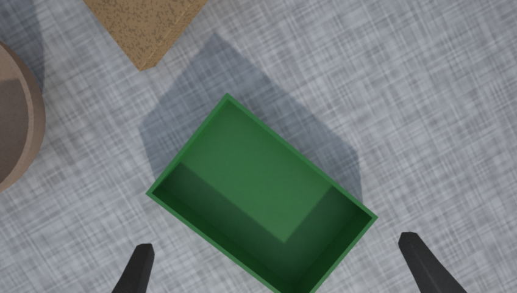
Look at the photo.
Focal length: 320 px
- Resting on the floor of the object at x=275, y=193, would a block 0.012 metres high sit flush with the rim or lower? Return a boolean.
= true
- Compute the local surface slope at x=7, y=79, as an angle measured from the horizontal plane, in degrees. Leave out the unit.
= 35
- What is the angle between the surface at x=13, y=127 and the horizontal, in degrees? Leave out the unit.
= 0
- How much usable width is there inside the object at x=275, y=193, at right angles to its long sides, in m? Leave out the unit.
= 0.069
